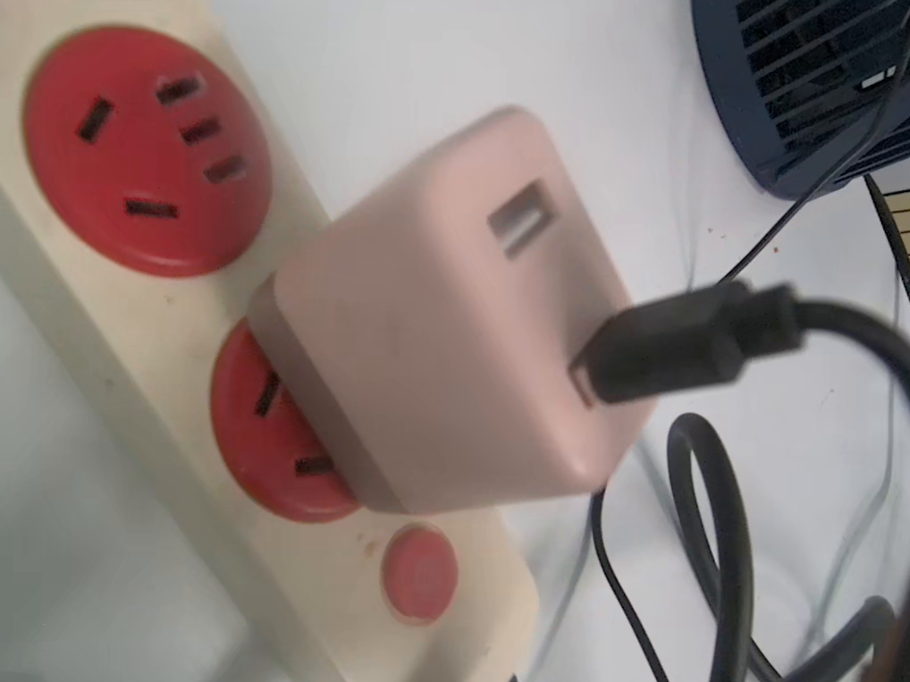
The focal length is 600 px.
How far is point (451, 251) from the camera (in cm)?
6.3
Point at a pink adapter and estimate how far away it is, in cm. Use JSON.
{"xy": [455, 315], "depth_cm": 6.5}
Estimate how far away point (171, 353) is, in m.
0.093
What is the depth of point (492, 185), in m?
0.066
